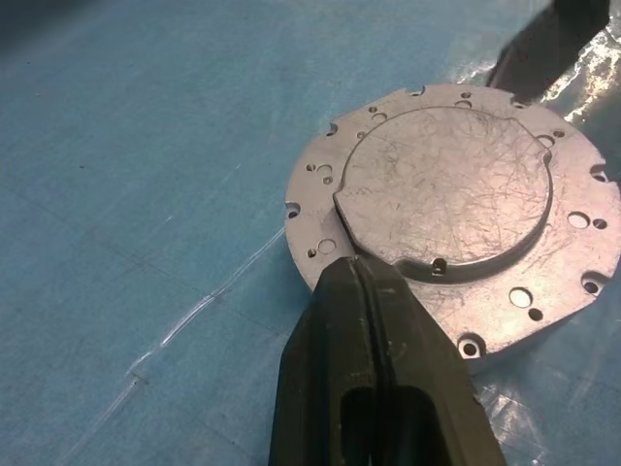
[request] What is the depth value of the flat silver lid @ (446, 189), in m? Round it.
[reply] Depth: 0.11 m.
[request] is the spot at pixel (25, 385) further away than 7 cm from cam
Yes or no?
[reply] Yes
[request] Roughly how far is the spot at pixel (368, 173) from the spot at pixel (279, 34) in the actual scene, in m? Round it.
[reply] ~0.16 m
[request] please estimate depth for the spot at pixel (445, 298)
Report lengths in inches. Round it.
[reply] I'd say 4 in.
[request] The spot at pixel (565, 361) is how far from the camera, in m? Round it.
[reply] About 0.11 m.
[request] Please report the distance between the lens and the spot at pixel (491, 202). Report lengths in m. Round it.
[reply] The depth is 0.10 m.
